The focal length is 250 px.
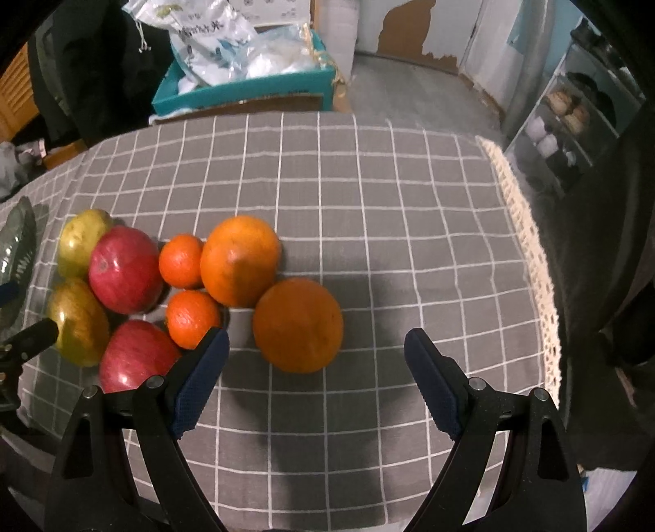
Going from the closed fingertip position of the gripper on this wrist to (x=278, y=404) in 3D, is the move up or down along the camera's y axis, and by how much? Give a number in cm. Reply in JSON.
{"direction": "down", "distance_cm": 6.7}

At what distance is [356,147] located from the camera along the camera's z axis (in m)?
0.25

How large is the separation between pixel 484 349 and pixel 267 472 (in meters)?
0.20

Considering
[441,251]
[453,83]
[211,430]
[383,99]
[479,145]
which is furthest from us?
[453,83]

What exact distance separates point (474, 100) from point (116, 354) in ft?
5.62

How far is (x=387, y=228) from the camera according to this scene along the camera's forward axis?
0.747 feet

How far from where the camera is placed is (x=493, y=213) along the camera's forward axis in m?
0.22

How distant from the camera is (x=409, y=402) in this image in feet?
0.55

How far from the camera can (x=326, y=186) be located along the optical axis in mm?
241

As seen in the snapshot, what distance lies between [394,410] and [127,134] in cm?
45.0

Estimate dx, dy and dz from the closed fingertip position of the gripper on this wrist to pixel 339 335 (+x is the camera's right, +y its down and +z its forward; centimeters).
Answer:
(1.3, 0.8, 2.4)

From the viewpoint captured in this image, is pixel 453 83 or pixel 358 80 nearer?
pixel 358 80

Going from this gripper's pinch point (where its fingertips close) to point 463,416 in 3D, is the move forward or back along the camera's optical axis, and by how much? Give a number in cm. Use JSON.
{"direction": "back", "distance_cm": 7.2}

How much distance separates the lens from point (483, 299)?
0.19m

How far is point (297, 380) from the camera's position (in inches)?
6.90

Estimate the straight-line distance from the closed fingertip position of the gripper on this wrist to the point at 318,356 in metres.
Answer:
0.02

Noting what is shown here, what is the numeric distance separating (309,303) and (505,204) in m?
0.24

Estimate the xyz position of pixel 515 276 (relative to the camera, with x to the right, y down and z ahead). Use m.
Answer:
(0.193, 0.012, 0.190)

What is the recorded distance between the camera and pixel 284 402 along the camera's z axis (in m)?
0.17

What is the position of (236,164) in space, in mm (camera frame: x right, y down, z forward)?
(-85, -107, 245)

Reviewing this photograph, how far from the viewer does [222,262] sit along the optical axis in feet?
0.50

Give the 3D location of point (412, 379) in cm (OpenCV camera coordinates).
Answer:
(7.5, 9.1, 17.5)

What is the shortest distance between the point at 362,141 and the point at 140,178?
0.865 feet

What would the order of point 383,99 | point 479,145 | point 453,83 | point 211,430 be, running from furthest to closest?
point 453,83 > point 383,99 > point 479,145 > point 211,430

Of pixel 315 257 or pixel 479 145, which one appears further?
pixel 479 145

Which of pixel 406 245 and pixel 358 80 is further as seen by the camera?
pixel 358 80

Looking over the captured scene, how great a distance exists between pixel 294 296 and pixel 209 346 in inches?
2.62
